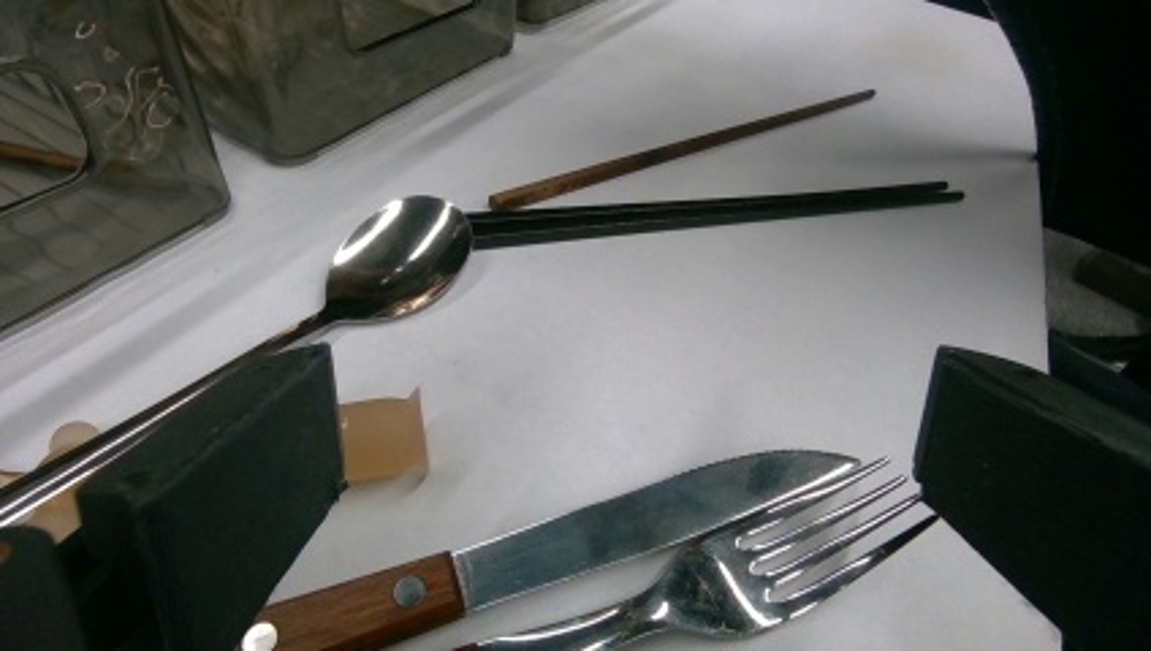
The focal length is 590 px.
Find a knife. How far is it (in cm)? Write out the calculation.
Location: (365, 614)
Edges: (551, 520), (569, 575)
Span in pixels = √((569 - 551)² + (575 - 520)²) = 58 px
True span ≈ 1.2 cm
Distance = focal length × true span / span in pixels = 590 × 1.2 / 58 = 12.2 cm
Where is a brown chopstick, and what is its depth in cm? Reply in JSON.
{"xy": [525, 196], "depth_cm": 21.9}
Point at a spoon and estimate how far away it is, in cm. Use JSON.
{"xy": [400, 256], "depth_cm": 17.8}
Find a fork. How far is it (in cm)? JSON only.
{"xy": [712, 598], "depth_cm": 12.8}
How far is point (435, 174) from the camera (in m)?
0.22
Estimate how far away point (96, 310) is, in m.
0.16
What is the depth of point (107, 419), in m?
0.14
